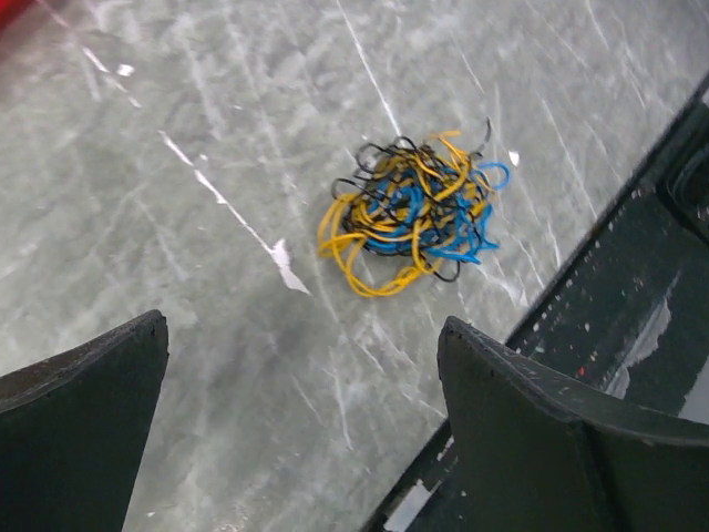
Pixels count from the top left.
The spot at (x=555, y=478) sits 76 mm from the camera.
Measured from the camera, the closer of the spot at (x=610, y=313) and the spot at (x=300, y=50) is the spot at (x=300, y=50).
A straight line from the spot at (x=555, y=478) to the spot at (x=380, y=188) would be 194 mm long.
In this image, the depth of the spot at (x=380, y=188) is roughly 255 mm.
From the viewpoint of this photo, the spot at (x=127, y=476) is 114 mm away.
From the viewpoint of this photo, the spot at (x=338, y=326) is 257 mm away.
